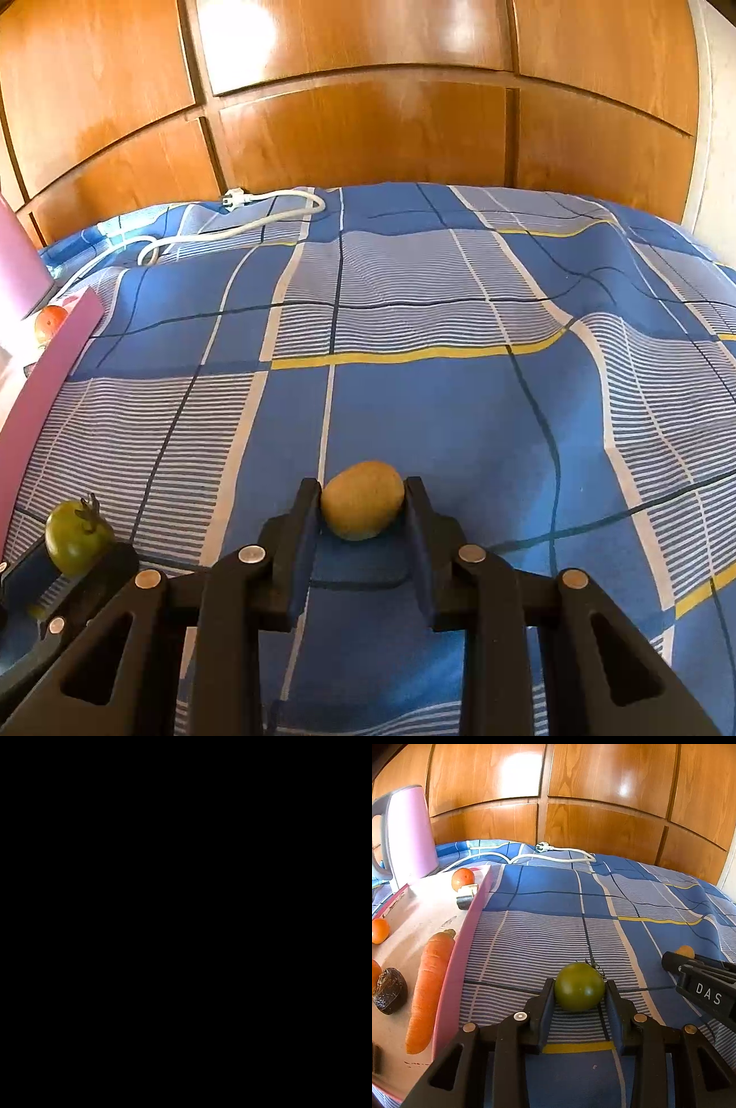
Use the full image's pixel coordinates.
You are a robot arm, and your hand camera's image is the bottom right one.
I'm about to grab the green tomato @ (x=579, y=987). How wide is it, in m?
It's about 0.033m across.
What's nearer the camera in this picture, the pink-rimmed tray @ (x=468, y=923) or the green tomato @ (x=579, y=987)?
The green tomato is the nearer one.
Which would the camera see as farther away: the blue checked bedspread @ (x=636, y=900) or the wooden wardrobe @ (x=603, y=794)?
Looks like the wooden wardrobe.
